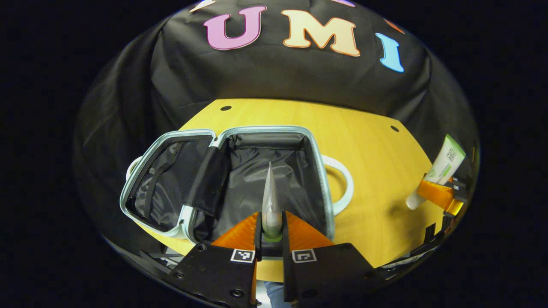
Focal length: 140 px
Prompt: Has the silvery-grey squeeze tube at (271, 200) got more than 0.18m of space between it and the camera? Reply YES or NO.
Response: NO.

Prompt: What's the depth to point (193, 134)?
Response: 0.347m.

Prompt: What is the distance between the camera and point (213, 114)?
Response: 0.574m.

